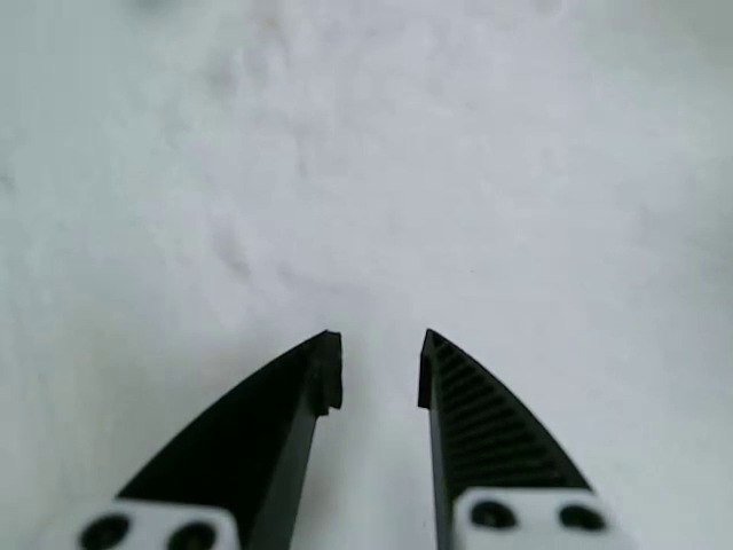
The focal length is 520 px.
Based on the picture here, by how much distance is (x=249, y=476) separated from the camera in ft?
0.28

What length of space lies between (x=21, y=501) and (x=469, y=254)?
7.01 inches

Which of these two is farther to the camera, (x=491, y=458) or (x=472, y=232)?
(x=472, y=232)

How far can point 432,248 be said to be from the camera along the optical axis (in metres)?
0.17

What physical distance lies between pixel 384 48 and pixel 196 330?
11.8cm

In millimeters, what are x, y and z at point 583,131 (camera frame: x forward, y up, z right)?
(163, 45, 68)

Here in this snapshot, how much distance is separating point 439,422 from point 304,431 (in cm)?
3.0

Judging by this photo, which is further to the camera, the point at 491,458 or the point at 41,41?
the point at 41,41

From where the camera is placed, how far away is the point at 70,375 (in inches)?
7.33

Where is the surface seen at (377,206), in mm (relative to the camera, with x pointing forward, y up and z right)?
(173, 23, 4)

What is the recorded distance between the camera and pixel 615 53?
0.542 feet

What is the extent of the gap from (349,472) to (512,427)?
0.08 metres

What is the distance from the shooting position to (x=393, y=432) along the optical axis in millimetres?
159

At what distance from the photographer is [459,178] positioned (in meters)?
0.17

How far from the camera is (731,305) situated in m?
0.15

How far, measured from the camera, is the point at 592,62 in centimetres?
16.6

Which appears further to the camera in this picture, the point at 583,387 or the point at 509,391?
the point at 583,387

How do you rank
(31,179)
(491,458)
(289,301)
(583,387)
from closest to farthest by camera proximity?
1. (491,458)
2. (583,387)
3. (289,301)
4. (31,179)

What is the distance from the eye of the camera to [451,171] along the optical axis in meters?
0.17

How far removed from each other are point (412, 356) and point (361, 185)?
0.06 m

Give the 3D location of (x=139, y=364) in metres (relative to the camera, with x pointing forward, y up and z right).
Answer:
(0.181, -0.032, -0.079)

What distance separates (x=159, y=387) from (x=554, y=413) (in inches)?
5.06

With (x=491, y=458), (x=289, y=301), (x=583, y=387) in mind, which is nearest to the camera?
(x=491, y=458)
